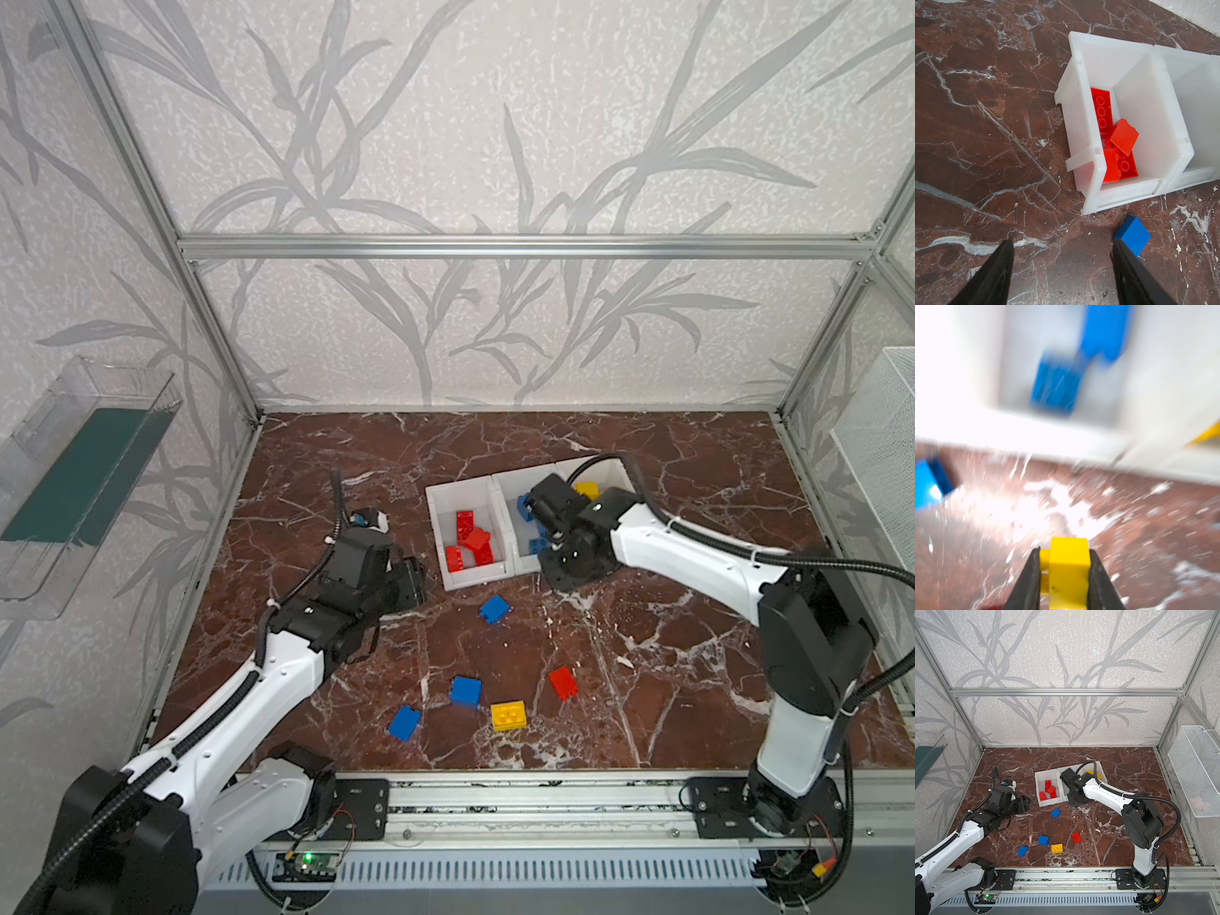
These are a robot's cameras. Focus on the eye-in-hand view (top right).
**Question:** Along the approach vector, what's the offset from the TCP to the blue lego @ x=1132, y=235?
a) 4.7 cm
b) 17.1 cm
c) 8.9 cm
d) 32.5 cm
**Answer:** c

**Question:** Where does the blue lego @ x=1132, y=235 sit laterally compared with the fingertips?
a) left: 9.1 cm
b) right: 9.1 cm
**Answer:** b

